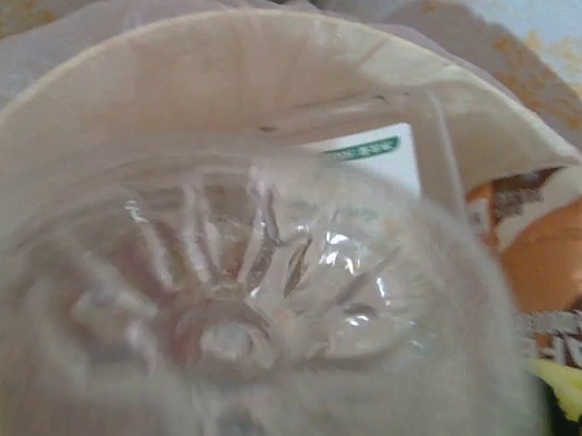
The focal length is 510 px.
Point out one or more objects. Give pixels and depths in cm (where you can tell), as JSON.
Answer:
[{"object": "bin", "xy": [154, 54], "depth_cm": 16.4}, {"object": "clear bottle", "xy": [232, 327]}, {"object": "orange-labelled bottle", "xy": [570, 262], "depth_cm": 17.9}, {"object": "white-labelled bottle", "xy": [369, 151]}]

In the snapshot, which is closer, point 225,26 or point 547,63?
point 225,26

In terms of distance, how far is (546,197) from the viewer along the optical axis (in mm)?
189

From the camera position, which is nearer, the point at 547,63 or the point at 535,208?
the point at 535,208

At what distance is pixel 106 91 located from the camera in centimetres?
15.6

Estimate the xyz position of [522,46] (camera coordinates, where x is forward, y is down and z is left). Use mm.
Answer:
(267, -87, -116)

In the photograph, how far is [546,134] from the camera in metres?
0.224

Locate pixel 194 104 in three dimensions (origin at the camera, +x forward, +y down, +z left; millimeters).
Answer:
(198, -45, 38)

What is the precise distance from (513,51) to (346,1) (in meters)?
0.112

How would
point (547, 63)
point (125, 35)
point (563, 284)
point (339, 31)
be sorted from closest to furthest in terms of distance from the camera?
point (125, 35), point (563, 284), point (339, 31), point (547, 63)

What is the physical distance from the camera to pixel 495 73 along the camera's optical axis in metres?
0.282

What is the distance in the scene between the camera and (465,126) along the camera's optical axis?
230 mm

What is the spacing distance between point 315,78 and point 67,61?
107 millimetres

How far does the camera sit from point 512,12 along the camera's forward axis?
0.865 feet

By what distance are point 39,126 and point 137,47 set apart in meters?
0.041

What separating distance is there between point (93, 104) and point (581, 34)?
0.729 feet

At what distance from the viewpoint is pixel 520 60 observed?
0.888 ft

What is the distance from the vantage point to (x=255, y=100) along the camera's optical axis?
215 mm
